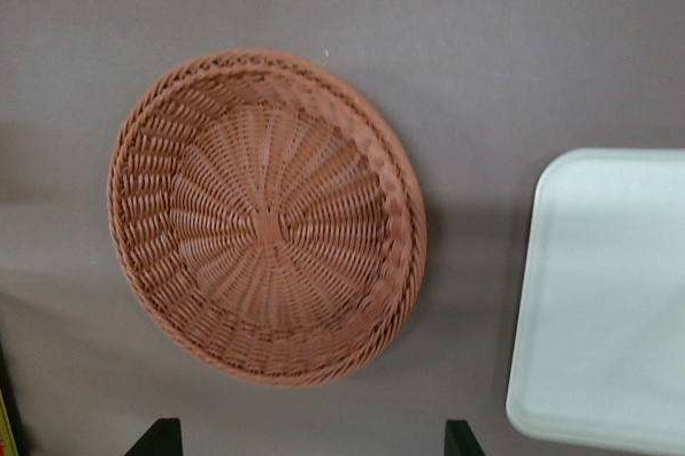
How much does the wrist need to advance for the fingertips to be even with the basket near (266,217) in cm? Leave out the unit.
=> 26.7
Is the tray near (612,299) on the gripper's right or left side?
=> right
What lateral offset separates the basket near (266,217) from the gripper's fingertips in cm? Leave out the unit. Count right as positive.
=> -6.5
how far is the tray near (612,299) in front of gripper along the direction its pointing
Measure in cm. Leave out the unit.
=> 21.7
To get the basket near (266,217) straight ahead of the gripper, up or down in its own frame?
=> up
